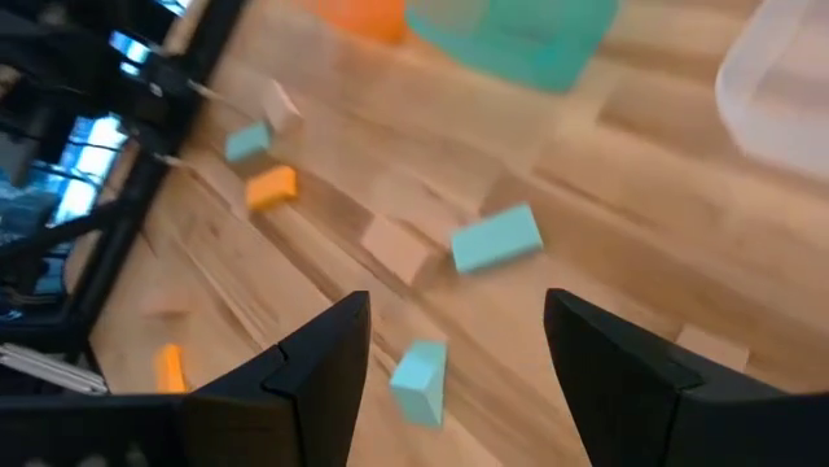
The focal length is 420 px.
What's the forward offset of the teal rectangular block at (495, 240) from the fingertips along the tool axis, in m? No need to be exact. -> 0.18 metres
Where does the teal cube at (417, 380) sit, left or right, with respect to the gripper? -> left
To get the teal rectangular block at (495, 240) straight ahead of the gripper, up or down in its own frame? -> down
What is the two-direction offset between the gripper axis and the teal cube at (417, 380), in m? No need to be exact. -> 0.01 metres to the left / 0.14 metres down
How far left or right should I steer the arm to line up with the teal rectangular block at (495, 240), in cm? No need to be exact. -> 4 centimetres to the right
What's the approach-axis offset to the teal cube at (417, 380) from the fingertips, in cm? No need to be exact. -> 14 centimetres
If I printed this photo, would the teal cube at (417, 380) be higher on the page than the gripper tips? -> no
